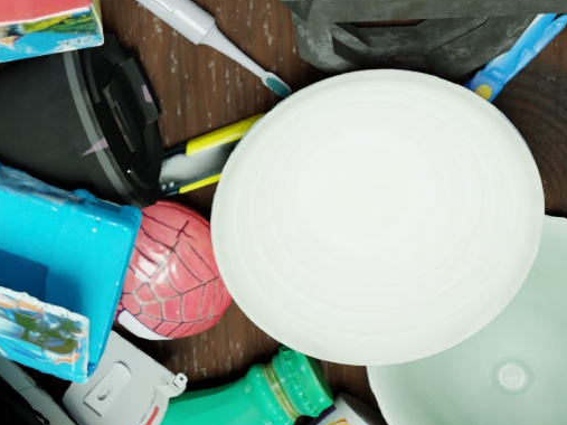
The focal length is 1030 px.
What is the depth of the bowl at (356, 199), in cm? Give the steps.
Opposite edges: (209, 217), (545, 217)
Physical size ≈ 18.9 cm
Size in the image = 545 − 209 = 336 px
Depth = focal length × physical size / size in the image = 1030 × 18.9 / 336 = 57.9 cm
